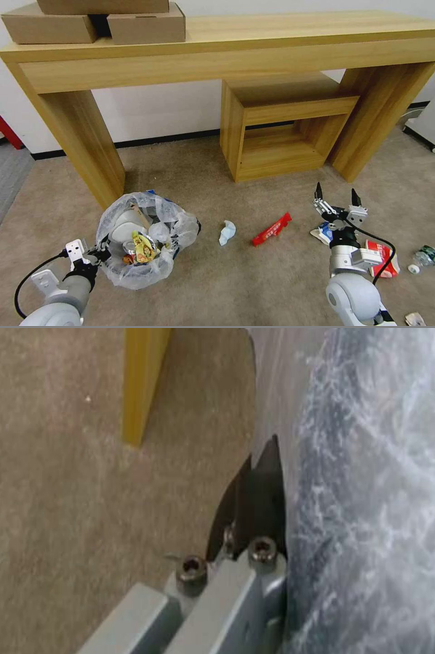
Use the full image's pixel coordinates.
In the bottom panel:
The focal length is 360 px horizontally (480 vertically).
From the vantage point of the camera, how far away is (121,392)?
49.9 centimetres

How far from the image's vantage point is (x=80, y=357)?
0.506m

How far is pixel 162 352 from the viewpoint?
0.512 m

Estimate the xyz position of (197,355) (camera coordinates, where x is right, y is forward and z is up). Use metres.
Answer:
(-0.030, 0.555, 0.160)

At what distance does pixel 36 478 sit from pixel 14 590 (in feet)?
0.323

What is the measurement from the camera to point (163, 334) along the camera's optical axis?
47.2 cm

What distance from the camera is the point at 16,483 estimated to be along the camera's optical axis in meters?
0.420

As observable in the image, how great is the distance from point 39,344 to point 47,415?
9.3cm

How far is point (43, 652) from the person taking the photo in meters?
0.363

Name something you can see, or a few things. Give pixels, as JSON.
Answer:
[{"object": "trash bin", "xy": [372, 458]}]

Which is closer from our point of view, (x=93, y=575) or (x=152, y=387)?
(x=93, y=575)

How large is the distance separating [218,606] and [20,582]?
36.1 cm

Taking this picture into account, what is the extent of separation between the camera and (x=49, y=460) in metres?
0.439

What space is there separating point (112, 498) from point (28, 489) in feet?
0.292

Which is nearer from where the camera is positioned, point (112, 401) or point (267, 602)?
point (267, 602)

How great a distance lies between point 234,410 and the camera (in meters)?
0.528

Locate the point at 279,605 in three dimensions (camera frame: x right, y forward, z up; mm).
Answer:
(17, 98, -24)

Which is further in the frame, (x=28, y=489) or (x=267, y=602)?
(x=28, y=489)
